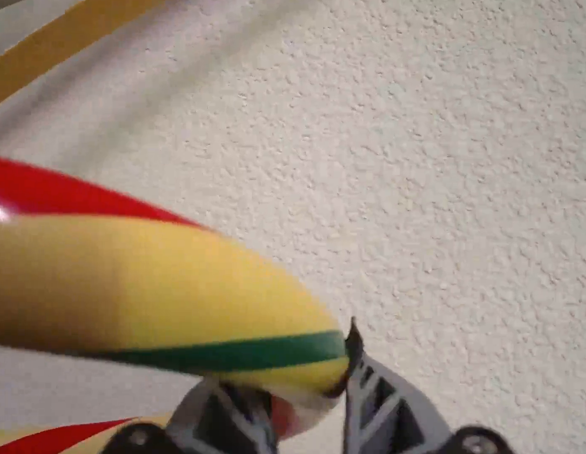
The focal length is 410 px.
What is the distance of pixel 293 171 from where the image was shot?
205mm

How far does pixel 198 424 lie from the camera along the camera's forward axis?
81mm

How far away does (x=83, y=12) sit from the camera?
18.7 centimetres

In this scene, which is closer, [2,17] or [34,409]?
[34,409]

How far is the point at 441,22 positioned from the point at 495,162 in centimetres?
7.6

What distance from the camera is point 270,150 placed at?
0.210m

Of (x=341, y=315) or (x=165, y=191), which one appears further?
(x=165, y=191)

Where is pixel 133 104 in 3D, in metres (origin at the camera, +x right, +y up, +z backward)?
(-0.096, 0.074, -0.243)

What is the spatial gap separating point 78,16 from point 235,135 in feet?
0.314

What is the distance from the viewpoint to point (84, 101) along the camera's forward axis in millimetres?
256

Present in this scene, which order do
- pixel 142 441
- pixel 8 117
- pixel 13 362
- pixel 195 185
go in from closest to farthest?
pixel 142 441, pixel 195 185, pixel 13 362, pixel 8 117

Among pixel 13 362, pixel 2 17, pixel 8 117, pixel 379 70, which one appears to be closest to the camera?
pixel 379 70

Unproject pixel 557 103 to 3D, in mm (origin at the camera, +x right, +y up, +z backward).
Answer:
(119, 57, -171)

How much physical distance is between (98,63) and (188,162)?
104 mm

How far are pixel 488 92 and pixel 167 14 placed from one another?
19.3cm

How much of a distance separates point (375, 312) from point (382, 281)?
0.048ft

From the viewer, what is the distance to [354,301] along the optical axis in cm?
18.5

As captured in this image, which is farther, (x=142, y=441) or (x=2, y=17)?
(x=2, y=17)

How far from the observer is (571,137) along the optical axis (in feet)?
0.547

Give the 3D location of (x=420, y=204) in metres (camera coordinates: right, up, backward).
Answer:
(0.058, 0.011, -0.183)

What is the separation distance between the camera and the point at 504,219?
17.1 cm

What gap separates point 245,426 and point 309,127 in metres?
0.154

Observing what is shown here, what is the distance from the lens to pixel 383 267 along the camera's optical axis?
7.24 inches
